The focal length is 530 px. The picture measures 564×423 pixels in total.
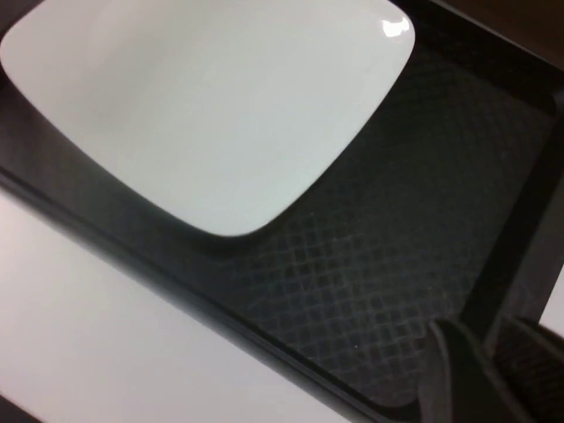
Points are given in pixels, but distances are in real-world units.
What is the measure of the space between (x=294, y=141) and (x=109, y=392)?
20.4 cm

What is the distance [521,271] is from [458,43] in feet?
0.645

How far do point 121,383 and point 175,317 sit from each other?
0.050m

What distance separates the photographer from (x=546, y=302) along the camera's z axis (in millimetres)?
330

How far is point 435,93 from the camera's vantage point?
0.414m

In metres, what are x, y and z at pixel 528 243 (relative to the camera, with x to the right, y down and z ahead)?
(0.160, 0.021, 0.344)

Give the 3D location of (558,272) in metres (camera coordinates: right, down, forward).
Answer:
(0.175, 0.039, 0.337)

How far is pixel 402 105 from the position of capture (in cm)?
40.8

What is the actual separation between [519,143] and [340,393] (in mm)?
233

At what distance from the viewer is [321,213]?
372 millimetres

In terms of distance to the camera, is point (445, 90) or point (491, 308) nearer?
point (491, 308)

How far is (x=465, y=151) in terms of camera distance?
39.8 centimetres

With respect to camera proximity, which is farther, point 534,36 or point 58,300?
point 534,36

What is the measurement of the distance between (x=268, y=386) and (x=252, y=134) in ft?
0.573

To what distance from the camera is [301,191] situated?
1.167 feet

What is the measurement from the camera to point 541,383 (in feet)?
0.296

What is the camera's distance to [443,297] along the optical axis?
354 millimetres

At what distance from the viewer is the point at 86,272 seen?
348mm

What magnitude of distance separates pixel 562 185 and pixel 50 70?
1.208 ft

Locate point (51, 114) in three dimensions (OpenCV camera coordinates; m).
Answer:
(-0.162, -0.068, 0.381)
